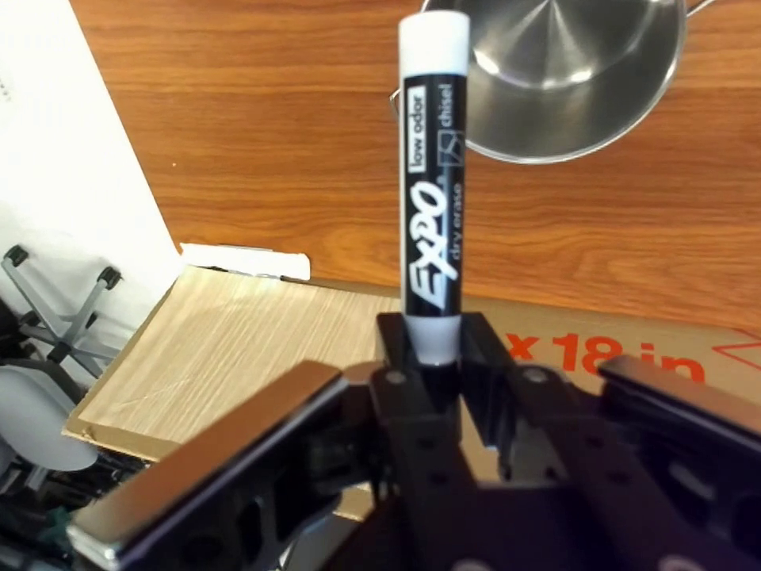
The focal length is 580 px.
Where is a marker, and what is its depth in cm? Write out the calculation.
Position in the image: (430, 30)
Edge pixels: (400, 187), (464, 187)
Size in the image = 464 - 400 = 64 px
Physical size ≈ 1.6 cm
Depth = focal length · physical size / size in the image = 580 · 1.6 / 64 = 14.5 cm
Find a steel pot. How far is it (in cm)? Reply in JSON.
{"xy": [575, 58], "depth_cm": 27.8}
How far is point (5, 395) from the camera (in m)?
1.72
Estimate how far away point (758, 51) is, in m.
0.25
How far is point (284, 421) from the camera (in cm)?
11.1
